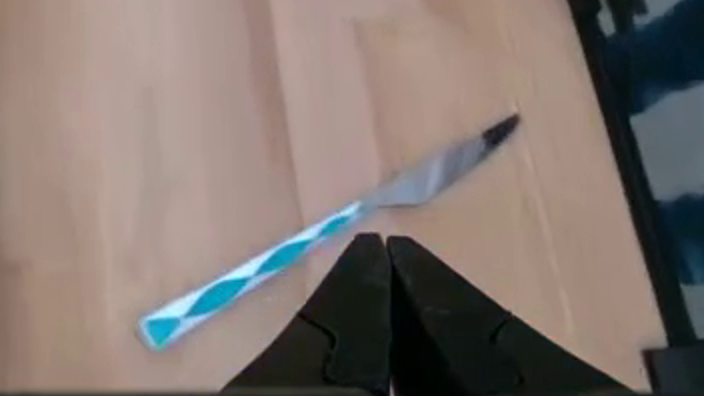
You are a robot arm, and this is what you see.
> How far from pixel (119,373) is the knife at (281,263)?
~8.3 centimetres
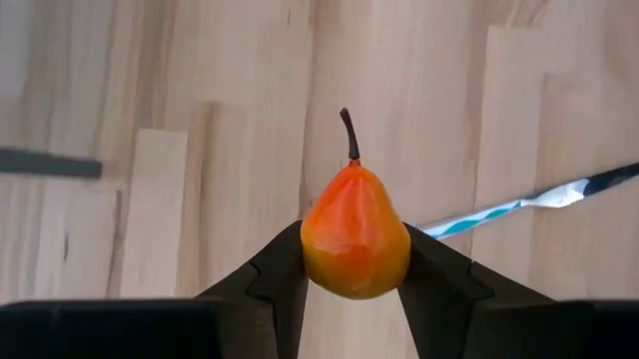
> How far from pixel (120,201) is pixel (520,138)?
~31.9 centimetres
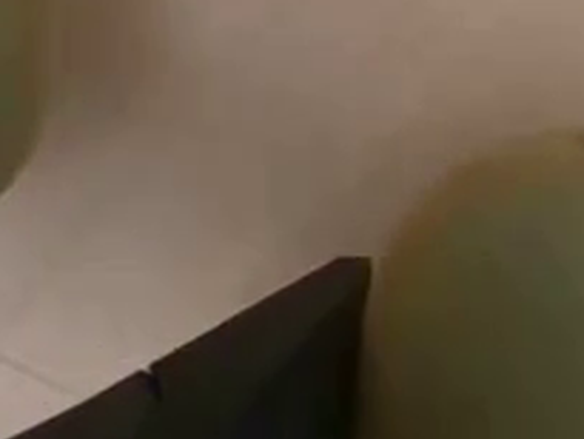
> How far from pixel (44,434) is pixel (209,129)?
~5.2 centimetres
